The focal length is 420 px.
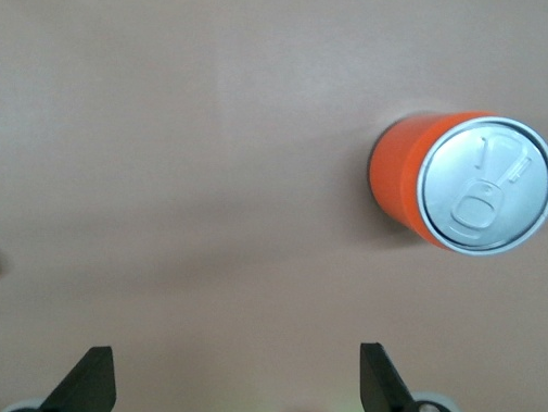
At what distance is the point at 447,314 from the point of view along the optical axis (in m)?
0.75

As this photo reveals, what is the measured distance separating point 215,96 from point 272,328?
16.30 inches

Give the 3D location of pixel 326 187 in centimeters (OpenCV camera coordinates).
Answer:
(8.7, -3.1, 70.6)

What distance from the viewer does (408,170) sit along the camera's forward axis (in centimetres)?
52.2

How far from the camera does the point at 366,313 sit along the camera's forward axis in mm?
747

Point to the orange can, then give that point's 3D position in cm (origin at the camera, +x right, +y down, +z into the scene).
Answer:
(463, 182), at (22.3, -2.8, 49.7)

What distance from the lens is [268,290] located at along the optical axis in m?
0.74

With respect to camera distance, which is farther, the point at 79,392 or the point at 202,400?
the point at 202,400

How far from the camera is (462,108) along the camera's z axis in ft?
2.24

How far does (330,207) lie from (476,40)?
0.35 m

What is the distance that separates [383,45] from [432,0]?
100 mm

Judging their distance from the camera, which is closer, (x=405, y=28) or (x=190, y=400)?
(x=405, y=28)

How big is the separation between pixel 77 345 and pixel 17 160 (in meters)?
0.34

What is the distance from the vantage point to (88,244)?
0.72 metres

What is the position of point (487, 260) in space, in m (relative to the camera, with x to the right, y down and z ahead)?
(0.368, 0.093, 0.730)

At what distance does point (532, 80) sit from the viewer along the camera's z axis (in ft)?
2.22

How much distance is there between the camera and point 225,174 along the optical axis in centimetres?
70.1

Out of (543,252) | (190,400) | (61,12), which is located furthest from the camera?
(190,400)
